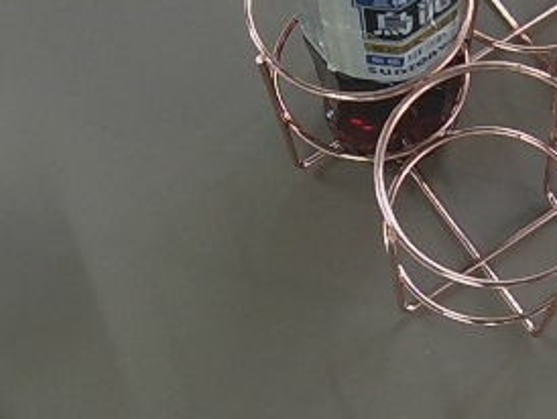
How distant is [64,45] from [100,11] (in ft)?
0.085

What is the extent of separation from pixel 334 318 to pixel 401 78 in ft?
0.430

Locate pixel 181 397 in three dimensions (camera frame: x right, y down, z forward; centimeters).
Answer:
(-4.4, 8.6, 43.8)

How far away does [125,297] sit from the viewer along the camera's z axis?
0.459 m

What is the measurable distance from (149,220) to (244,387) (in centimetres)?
9.5

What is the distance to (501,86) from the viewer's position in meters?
0.466

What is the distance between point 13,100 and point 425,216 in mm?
216

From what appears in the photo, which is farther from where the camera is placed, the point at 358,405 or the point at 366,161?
the point at 366,161

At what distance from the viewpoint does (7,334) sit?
461 millimetres

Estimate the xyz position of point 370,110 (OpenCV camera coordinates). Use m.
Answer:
(0.038, -0.041, 0.394)

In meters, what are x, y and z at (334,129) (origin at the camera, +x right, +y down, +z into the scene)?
(0.026, -0.037, 0.444)

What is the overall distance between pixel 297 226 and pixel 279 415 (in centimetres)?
9.0

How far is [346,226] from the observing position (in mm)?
453

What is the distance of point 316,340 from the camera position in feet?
1.433

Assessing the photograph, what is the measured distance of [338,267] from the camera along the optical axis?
44.7cm

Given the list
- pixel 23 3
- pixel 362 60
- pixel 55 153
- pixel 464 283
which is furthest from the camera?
pixel 23 3

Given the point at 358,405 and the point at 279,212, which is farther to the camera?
the point at 279,212

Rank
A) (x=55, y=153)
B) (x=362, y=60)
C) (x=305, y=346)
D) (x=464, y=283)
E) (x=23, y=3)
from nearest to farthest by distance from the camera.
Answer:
(x=362, y=60) → (x=464, y=283) → (x=305, y=346) → (x=55, y=153) → (x=23, y=3)

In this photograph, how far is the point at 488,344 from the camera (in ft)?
1.388

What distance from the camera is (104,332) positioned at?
454 millimetres

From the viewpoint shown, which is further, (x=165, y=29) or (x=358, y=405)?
(x=165, y=29)

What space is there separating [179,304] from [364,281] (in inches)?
3.43

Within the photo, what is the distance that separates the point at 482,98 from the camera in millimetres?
465
